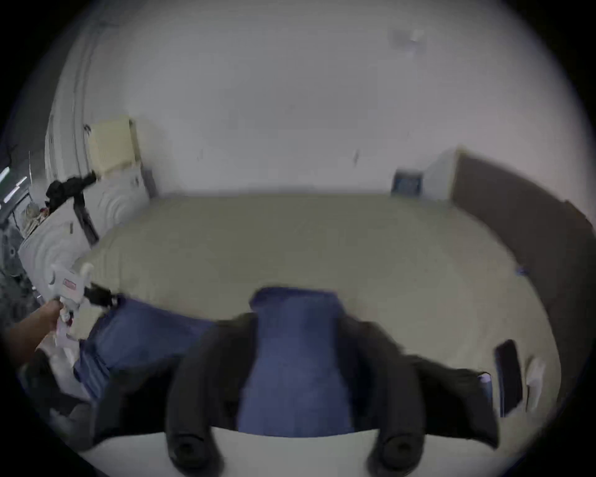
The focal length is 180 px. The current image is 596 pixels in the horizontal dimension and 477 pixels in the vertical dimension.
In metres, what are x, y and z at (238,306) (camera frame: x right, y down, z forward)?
(-0.113, 0.128, 0.308)

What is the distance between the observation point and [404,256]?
0.387 meters

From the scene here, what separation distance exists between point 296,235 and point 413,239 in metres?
0.338

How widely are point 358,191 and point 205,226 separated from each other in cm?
70.2

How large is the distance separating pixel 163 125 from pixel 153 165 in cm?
36.7

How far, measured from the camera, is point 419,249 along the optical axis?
1.302 feet

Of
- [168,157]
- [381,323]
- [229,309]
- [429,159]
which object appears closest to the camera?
[381,323]

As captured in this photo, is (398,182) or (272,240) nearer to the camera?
(272,240)

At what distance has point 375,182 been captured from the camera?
2.888 feet

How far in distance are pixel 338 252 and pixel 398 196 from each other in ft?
1.771

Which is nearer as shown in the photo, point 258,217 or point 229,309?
point 229,309

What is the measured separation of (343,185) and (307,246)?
0.609m

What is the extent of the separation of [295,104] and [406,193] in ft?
2.386

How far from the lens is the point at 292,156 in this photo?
2.923ft

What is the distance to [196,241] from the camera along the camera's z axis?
507 mm

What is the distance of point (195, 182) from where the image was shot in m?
1.079

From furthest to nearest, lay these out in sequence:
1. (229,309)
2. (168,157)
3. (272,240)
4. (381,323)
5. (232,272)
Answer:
1. (168,157)
2. (272,240)
3. (232,272)
4. (229,309)
5. (381,323)

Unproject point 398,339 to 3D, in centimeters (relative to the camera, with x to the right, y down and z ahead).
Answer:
(16.4, 16.4, 22.9)

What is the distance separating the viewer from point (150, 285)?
1.133 feet

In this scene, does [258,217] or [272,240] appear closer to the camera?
[272,240]

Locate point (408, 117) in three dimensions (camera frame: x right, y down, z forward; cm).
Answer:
(56.3, -61.9, 64.6)

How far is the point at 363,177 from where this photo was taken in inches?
34.57

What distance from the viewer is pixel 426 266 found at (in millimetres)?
346
